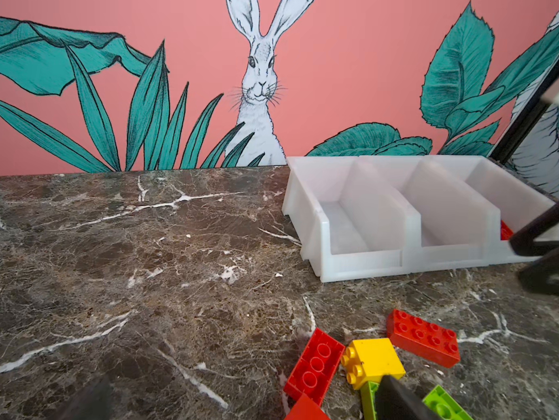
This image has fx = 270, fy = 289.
the long red studded plastic brick located at column 419, row 337 width estimate: 0.037 m
